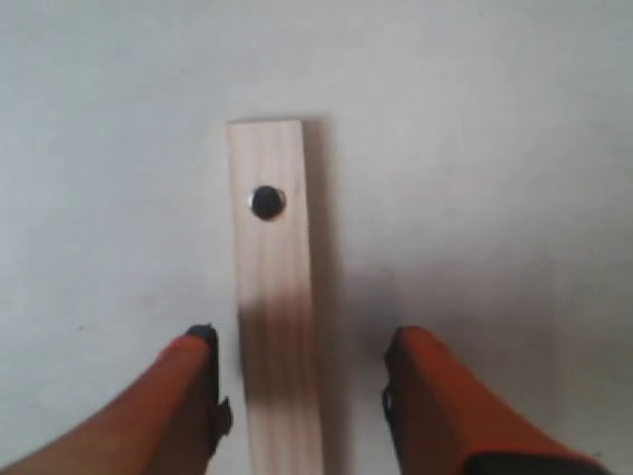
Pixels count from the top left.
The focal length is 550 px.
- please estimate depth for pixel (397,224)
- Looks like 12.9 centimeters.
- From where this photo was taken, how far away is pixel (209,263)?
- That's 13.0 centimeters.
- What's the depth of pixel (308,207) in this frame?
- 12.7 centimeters or so.
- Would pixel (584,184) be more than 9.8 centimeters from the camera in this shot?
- Yes
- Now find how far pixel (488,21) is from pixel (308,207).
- Roughly 5.6 centimeters in a straight line.
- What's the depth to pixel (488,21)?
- Its depth is about 11.9 centimeters.
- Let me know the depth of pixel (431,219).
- The camera is 12.9 centimeters from pixel (431,219).
